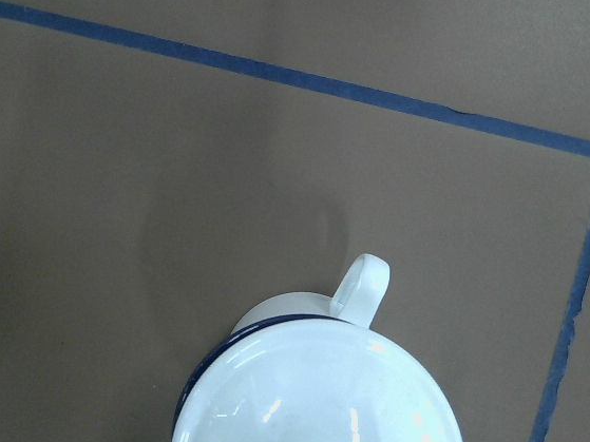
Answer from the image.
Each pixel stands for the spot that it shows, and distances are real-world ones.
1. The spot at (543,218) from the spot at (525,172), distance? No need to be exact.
roughly 3 cm
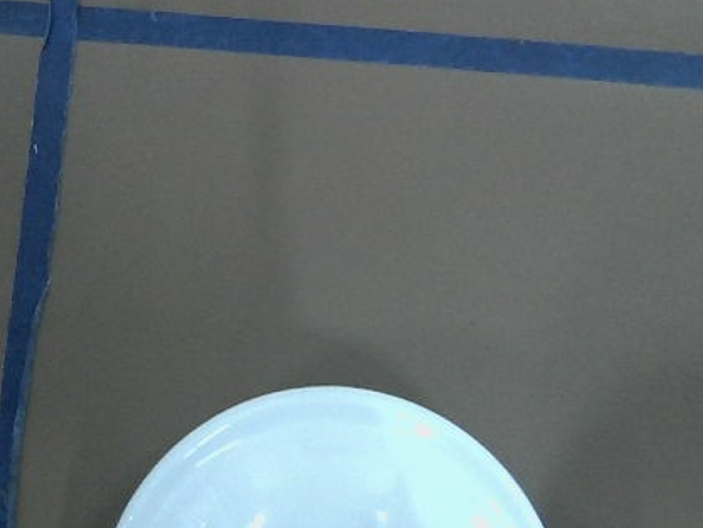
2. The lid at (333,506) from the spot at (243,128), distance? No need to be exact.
roughly 10 cm
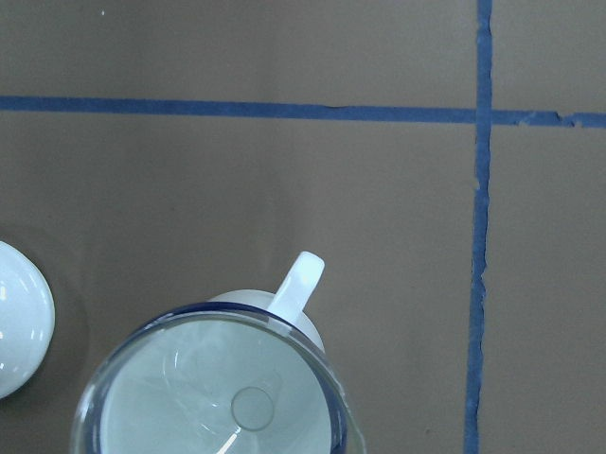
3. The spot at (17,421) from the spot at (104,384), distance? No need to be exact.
roughly 16 cm
